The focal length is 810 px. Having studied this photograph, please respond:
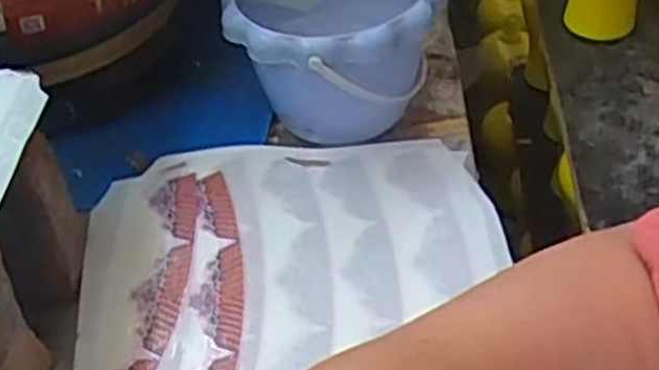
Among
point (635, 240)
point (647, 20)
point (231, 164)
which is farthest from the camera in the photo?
point (647, 20)

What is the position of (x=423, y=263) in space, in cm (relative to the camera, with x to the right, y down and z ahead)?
(6.1, 5.1, 53.5)

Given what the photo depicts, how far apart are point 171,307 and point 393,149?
0.203 meters

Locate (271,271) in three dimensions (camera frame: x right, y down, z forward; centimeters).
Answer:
(-3.8, 5.7, 54.2)

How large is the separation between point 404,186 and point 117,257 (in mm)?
205

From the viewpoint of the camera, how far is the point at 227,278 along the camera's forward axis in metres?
0.537

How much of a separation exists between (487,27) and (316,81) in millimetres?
1260

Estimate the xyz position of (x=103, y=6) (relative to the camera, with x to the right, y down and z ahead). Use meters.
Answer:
(-0.152, -0.120, 0.545)

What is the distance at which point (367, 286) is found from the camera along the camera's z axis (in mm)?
527

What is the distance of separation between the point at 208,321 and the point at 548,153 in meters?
0.766

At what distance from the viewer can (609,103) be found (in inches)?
30.23

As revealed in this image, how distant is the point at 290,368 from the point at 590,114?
41.9 cm

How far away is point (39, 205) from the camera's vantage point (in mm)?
479

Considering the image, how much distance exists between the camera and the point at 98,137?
0.644 metres

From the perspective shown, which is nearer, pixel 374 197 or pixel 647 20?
pixel 374 197

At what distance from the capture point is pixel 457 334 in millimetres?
260

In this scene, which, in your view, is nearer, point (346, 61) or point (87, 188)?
point (346, 61)

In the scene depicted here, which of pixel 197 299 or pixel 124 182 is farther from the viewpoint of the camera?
pixel 124 182

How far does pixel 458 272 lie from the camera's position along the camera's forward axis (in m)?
0.527

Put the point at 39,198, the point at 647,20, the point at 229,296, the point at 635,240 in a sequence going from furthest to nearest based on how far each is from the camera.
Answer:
the point at 647,20, the point at 229,296, the point at 39,198, the point at 635,240

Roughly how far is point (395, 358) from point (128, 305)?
331mm

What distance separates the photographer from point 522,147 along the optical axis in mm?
1162

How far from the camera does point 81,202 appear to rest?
611 millimetres
